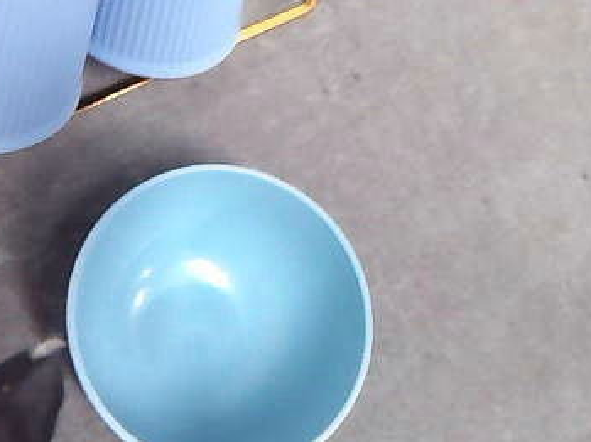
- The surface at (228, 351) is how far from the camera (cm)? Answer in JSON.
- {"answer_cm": 34.3}
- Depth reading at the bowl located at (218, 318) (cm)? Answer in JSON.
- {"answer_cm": 34.7}
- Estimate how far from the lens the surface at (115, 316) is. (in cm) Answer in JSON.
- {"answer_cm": 32.4}
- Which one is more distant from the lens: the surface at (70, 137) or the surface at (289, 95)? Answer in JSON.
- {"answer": "surface at (289, 95)"}
